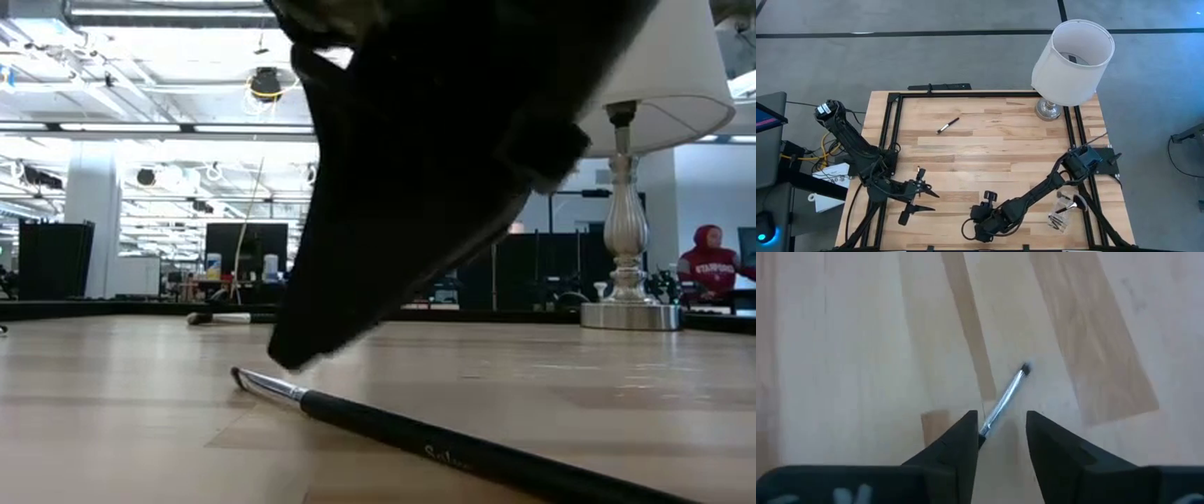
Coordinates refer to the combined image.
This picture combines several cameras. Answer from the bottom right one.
Q1. How far in front of the tool tip does the ferrule at pixel x=994, y=416 sit along the gripper's pointing direction, ignoring sideways offset (centimeters)?
A1. 1.5

Q2. How far must I translate sideways so my jaws align with the ferrule at pixel x=994, y=416 (centimeters)? Use signs: + is right.
A2. -0.3

